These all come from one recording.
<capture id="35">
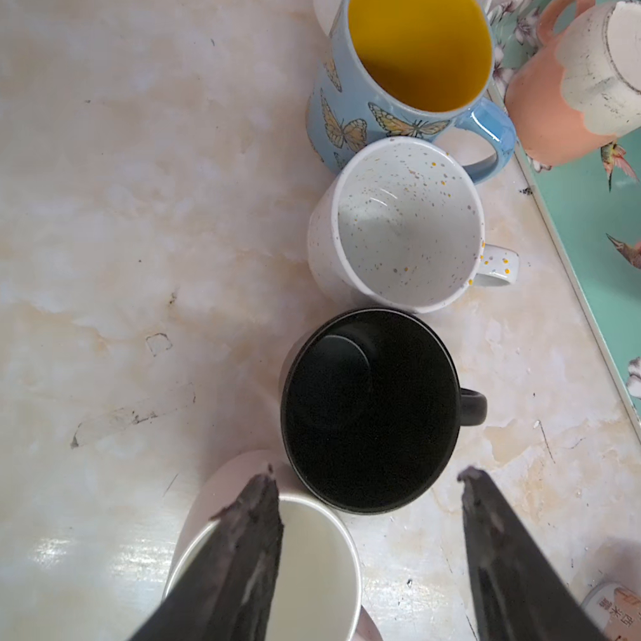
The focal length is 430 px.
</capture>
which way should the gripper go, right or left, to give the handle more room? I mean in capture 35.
Left.
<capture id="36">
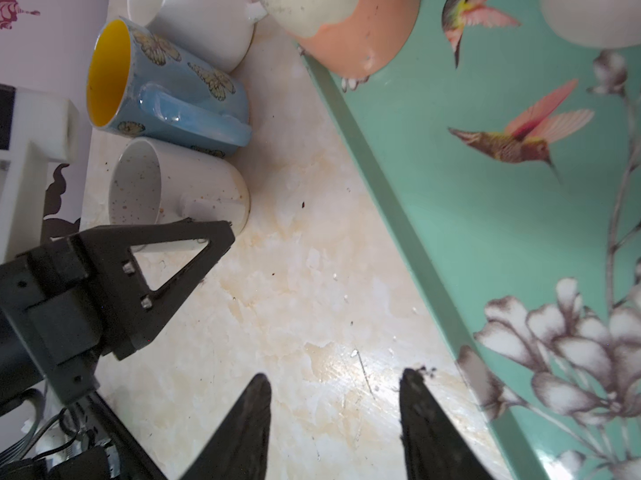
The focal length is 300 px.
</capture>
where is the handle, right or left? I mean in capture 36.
Left.
